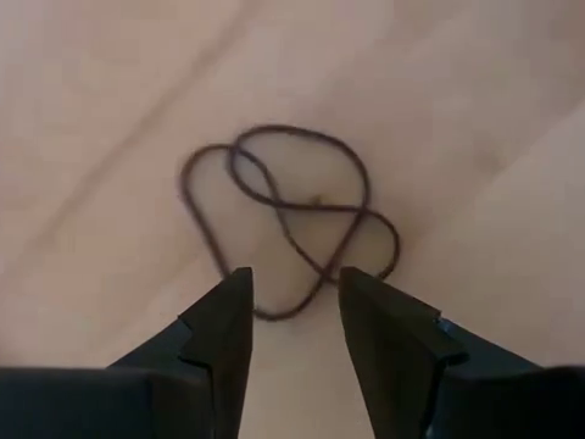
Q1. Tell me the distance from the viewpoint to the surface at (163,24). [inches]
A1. The depth is 4.9 inches.

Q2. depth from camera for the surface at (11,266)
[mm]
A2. The camera is 140 millimeters from the surface at (11,266).

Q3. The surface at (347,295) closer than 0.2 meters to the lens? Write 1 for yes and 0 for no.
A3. 1

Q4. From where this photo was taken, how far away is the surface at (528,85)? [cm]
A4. Its depth is about 12.3 centimeters.

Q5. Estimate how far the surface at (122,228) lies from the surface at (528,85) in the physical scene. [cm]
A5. Roughly 13.8 centimeters in a straight line.

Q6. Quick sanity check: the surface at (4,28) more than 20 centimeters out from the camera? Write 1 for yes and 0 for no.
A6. 0

